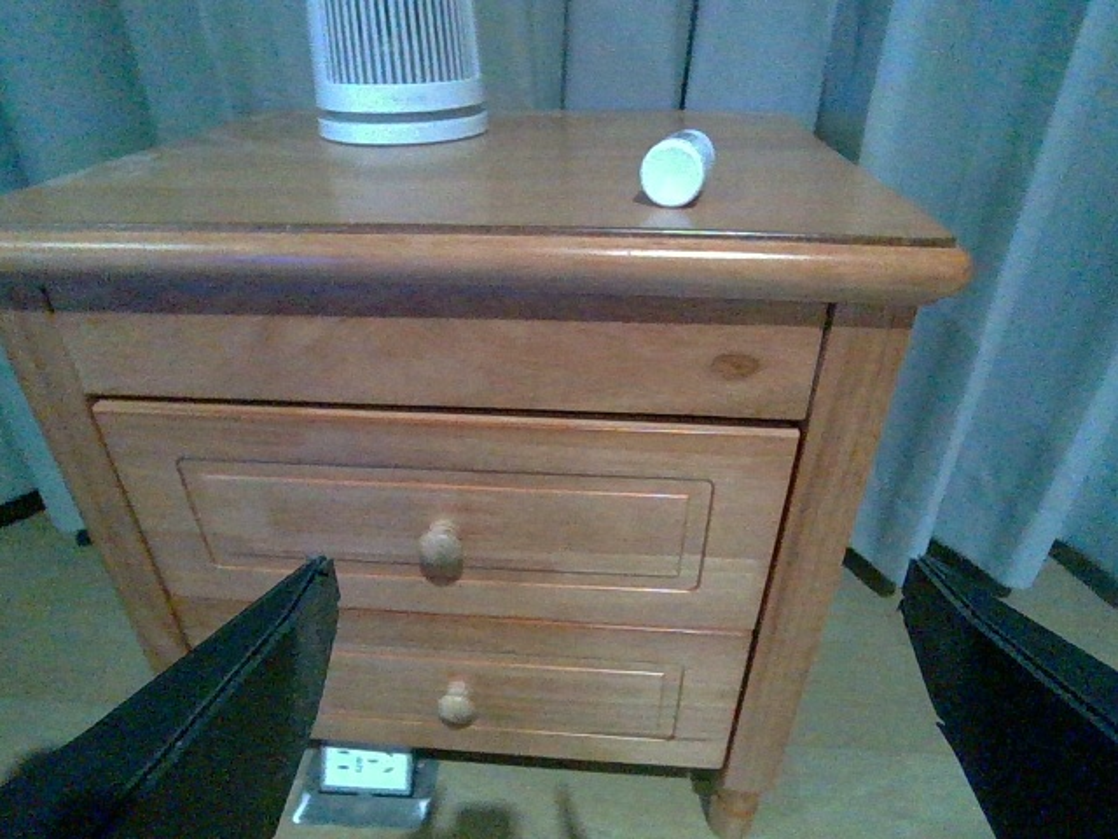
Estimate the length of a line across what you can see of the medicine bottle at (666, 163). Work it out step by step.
True size: about 3.0 cm
Endpoints: (645, 155), (705, 178)
Apparent size = sqrt((705 - 645)^2 + (178 - 155)^2) = 64 px
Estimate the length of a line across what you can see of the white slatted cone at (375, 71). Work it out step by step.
True size: about 11.9 cm
Endpoints: (313, 76), (478, 64)
Apparent size = sqrt((478 - 313)^2 + (76 - 64)^2) = 165 px
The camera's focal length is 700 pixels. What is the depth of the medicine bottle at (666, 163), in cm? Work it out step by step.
Distance = focal length * true size / apparent size = 700 * 3.0 / 64 = 32.8 cm
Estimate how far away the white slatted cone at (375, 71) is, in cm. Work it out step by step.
Distance = focal length * true size / apparent size = 700 * 11.9 / 165 = 50.5 cm
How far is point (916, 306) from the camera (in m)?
0.315
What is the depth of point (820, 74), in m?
0.641
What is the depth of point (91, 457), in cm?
39.1
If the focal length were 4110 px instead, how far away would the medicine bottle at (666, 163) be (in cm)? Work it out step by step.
Distance = focal length * true size / apparent size = 4110 * 3.0 / 64 = 192.7 cm
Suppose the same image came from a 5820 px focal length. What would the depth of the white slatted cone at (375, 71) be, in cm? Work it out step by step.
Distance = focal length * true size / apparent size = 5820 * 11.9 / 165 = 419.7 cm
